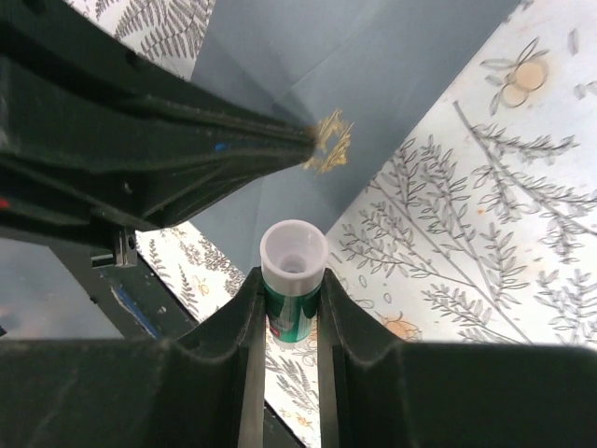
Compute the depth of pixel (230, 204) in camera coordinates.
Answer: 22.2 centimeters
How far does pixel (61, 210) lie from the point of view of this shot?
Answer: 11.3 centimeters
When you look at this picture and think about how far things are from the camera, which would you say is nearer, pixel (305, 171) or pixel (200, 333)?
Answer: Pixel (200, 333)
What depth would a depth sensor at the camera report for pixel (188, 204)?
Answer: 17.4 centimeters
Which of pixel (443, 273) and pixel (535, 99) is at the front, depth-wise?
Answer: Pixel (535, 99)
